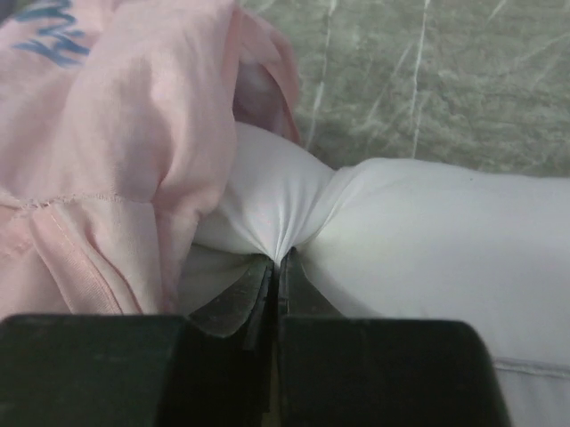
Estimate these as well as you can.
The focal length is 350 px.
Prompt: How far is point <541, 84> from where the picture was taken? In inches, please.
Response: About 13.2 inches.

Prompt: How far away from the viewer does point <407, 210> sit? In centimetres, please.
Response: About 14.8 centimetres.

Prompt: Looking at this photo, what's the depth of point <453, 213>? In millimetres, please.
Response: About 150 millimetres.

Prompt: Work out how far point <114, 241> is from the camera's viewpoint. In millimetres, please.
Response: About 91 millimetres.

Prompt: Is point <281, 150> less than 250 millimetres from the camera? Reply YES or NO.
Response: YES.

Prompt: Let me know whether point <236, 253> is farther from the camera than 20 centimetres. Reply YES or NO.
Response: NO.

